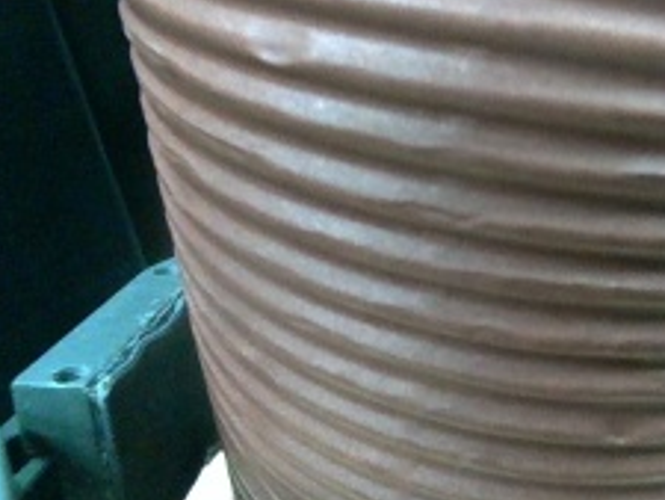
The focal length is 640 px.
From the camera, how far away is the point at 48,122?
1.17m

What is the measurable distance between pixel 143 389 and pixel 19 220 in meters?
1.19

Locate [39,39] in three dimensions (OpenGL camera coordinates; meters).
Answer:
(-0.461, 0.338, -1.123)

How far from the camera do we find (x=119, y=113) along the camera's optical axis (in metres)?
1.26

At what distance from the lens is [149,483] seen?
79 mm

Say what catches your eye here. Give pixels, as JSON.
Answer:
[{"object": "cup", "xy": [489, 258]}]

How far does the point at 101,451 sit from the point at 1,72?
45.49 inches

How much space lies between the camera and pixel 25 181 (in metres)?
1.15

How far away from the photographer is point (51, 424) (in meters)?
0.07

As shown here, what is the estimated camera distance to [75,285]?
127.4 cm

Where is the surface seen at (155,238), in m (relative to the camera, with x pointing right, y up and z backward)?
(-0.351, 0.025, -1.391)

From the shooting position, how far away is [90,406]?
71mm

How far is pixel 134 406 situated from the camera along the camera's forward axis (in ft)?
0.25
